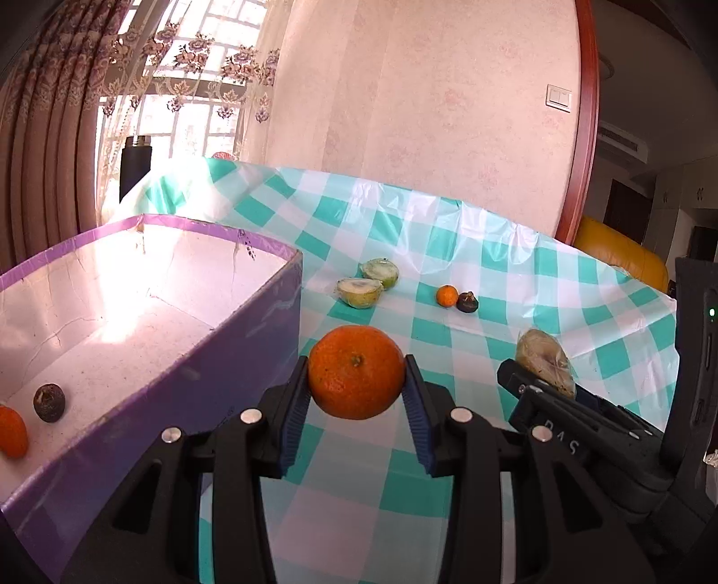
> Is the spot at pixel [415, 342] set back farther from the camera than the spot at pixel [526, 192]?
No.
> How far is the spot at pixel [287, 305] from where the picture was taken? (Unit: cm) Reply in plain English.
That's 19.5 centimetres.
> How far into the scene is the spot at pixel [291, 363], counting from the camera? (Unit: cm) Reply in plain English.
Close to 24.2 centimetres.
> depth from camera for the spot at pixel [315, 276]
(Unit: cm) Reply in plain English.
43.0 centimetres from the camera.
